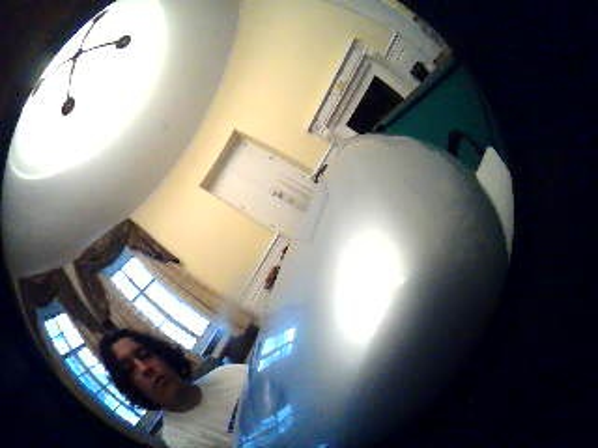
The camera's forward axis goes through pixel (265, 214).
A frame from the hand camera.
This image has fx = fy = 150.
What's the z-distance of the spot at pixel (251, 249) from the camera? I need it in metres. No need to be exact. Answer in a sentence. Along the camera's viewing axis, the spot at pixel (251, 249) is 2.7 m out.
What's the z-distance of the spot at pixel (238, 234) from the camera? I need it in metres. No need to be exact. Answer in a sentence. Along the camera's viewing axis, the spot at pixel (238, 234) is 2.8 m out.
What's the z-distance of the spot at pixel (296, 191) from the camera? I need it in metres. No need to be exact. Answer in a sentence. Along the camera's viewing axis, the spot at pixel (296, 191) is 3.2 m out.
